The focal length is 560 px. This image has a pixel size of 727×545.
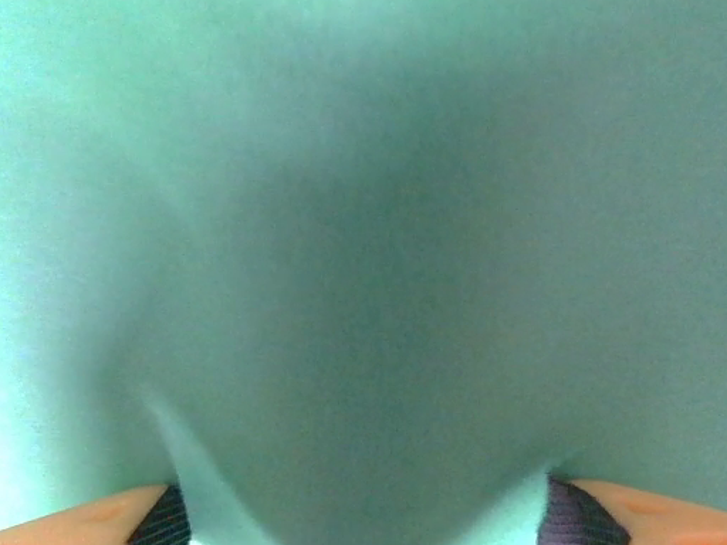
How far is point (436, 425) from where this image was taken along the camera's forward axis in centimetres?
8.5

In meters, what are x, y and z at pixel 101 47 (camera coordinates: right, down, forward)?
(-0.031, -0.026, 0.066)

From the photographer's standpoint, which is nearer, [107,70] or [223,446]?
[107,70]

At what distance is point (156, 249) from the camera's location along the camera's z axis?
7.5cm

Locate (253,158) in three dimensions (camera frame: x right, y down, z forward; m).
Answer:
(-0.014, -0.014, 0.070)

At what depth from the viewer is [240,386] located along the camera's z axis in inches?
3.25

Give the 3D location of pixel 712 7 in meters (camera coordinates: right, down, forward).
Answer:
(0.040, -0.030, 0.064)

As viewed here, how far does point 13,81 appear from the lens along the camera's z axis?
0.07 m

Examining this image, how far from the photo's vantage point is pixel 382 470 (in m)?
0.09

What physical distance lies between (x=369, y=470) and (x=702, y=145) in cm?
6.6

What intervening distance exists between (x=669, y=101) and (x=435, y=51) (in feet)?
0.10

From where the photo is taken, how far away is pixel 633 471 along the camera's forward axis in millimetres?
89

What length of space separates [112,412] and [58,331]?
15 millimetres

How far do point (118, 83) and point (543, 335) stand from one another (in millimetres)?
65

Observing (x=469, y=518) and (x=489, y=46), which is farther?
(x=469, y=518)

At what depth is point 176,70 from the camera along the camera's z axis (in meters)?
0.07

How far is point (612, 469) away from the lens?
8.9cm

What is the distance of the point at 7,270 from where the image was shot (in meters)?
0.08

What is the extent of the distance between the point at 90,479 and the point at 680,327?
9.6cm
